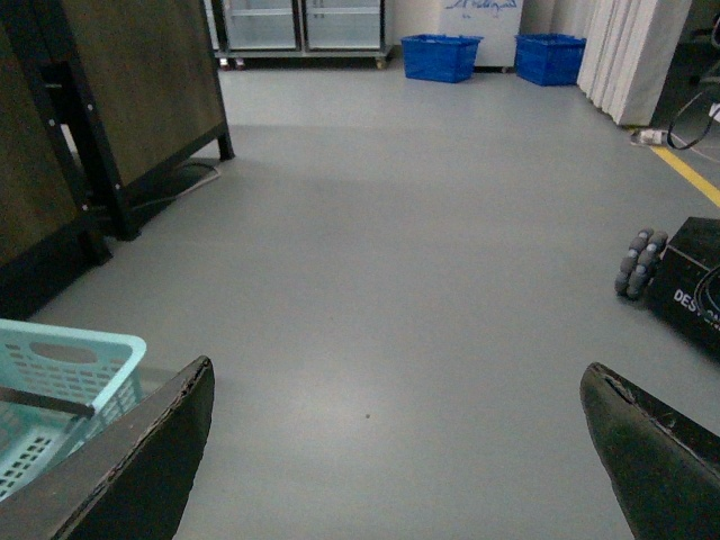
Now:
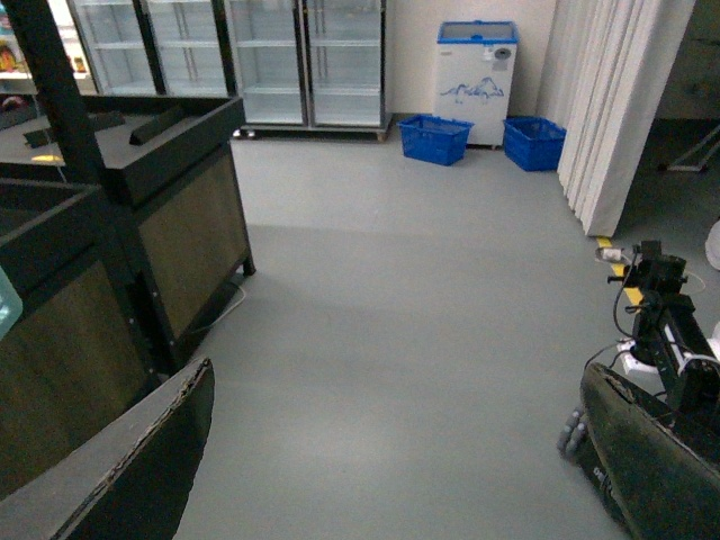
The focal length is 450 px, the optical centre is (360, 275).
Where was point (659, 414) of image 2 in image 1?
on the gripper
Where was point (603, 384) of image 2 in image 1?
on the gripper
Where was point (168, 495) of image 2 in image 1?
on the gripper
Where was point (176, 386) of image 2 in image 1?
on the gripper
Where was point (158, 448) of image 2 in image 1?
on the gripper
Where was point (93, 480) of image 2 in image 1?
on the gripper
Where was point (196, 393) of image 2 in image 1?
on the gripper
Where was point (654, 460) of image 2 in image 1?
on the gripper
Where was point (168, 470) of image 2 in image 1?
on the gripper
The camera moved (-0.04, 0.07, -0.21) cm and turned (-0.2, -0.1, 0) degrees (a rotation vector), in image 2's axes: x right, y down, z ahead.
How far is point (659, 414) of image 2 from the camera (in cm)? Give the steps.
Same point in image 1: it moves with the camera, so can't triangulate
Estimated depth ≈ 7.9 cm
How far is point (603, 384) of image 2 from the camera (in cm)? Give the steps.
Same point in image 1: it moves with the camera, so can't triangulate
Estimated depth ≈ 9.2 cm
